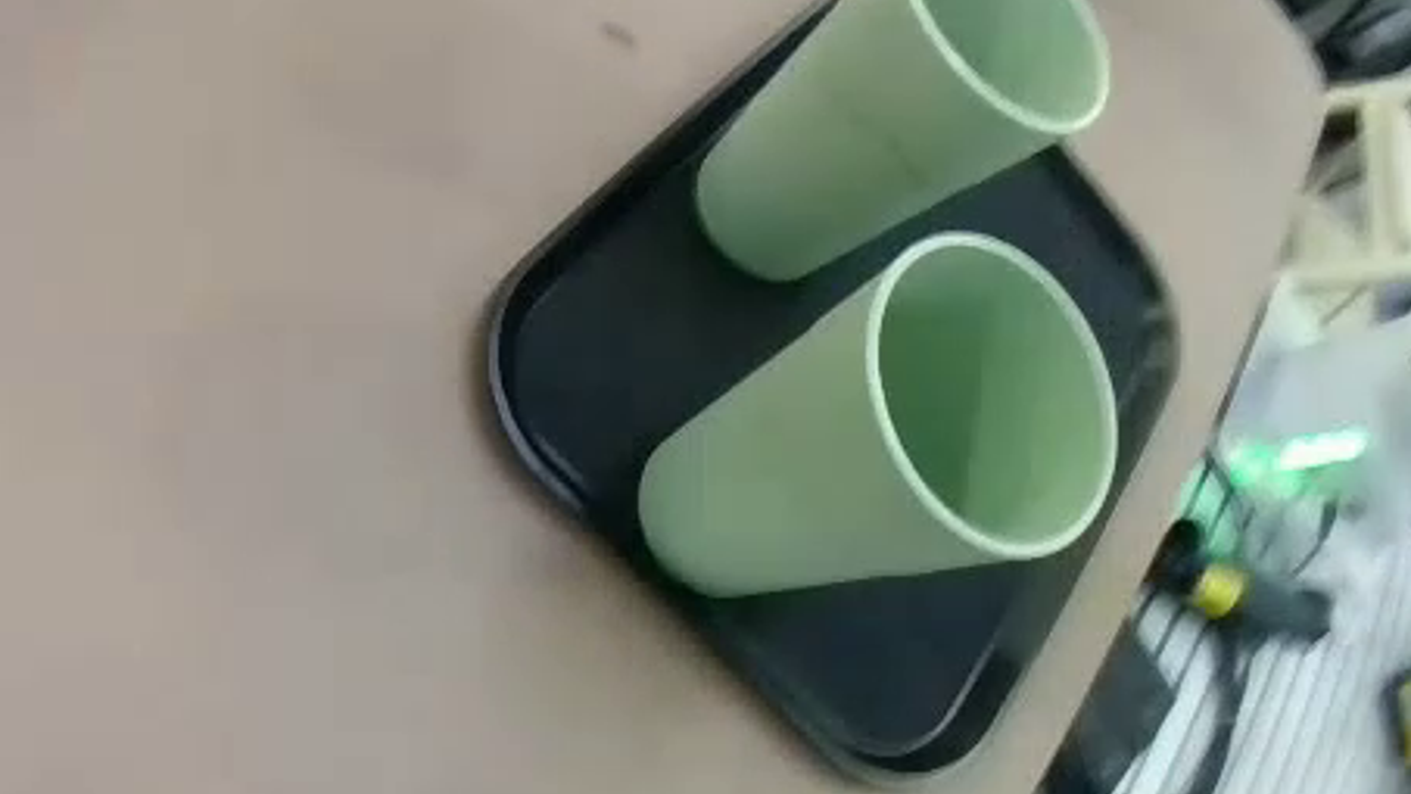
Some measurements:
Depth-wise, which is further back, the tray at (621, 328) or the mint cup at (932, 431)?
the tray
